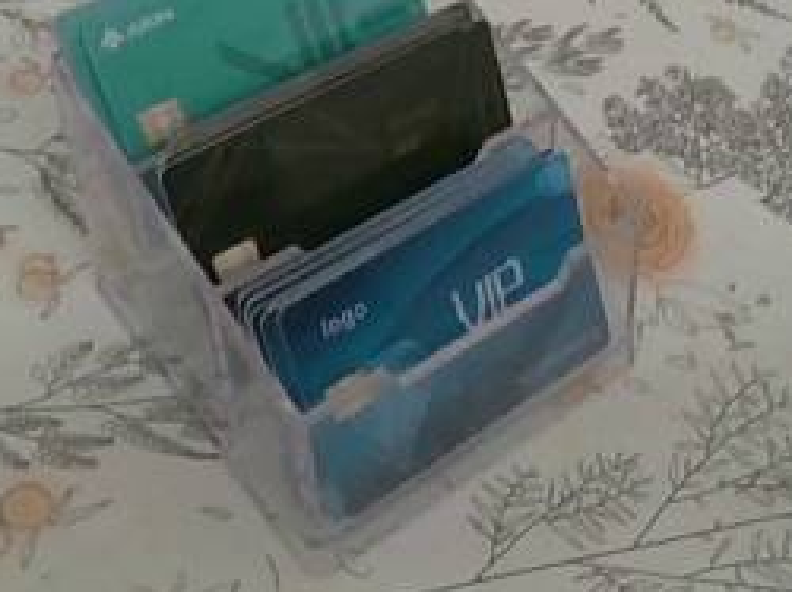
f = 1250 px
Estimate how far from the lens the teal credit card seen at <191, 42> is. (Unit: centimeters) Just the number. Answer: 28.8
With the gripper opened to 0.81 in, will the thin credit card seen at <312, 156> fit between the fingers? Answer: no
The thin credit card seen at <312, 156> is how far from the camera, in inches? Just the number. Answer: 11.1
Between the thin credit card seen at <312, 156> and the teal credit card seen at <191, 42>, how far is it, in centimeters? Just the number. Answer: 3.9
